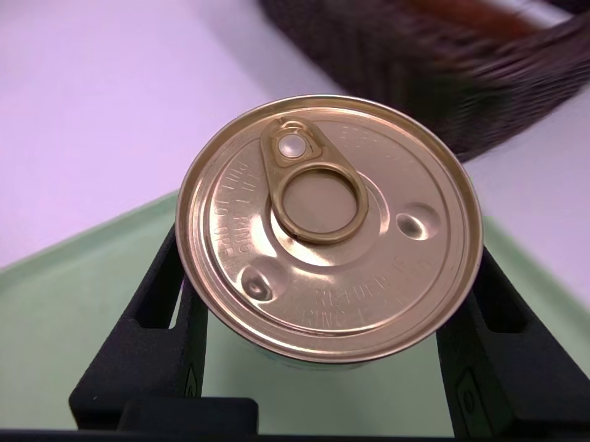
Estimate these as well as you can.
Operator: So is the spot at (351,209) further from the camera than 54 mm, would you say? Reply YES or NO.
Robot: YES
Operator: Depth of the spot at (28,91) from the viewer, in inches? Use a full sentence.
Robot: The spot at (28,91) is at a depth of 12.1 in.
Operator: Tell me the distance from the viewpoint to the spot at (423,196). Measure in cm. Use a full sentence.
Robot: Measured from the camera, the spot at (423,196) is 9.3 cm away.
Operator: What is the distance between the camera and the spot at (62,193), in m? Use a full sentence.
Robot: The distance between the lens and the spot at (62,193) is 0.247 m.
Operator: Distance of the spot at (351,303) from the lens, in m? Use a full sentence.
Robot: Along the camera's viewing axis, the spot at (351,303) is 0.081 m out.
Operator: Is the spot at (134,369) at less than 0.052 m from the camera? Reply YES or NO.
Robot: NO
